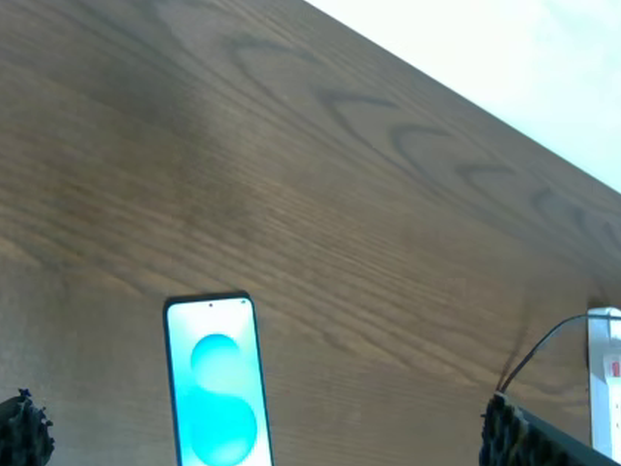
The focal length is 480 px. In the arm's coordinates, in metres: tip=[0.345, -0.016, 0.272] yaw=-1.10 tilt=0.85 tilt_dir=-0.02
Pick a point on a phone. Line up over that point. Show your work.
Phone: pixel (215, 369)
Going straight down, the gripper lands at: (78, 401)
Error right in the image: about 0.097 m
Error up in the image: about 0.025 m
Image right, in the arm's axes = (cos(yaw), sin(yaw)) = (cos(-1.10), sin(-1.10)) = (0.454, -0.891)
Image up, in the arm's axes = (-sin(yaw), cos(yaw)) = (0.891, 0.454)
Move = error right * image right + error up * image up = 0.097 * (0.454, -0.891) + 0.025 * (0.891, 0.454) = (0.066, -0.075) m
Goal = tip + move = (0.345, -0.016) + (0.066, -0.075) = (0.411, -0.091) m
Length of the move = sqrt(0.066^2 + (-0.075)^2) = 0.100 m
Already lined up (within 0.02 m)? 0.100 >= 0.02, so no
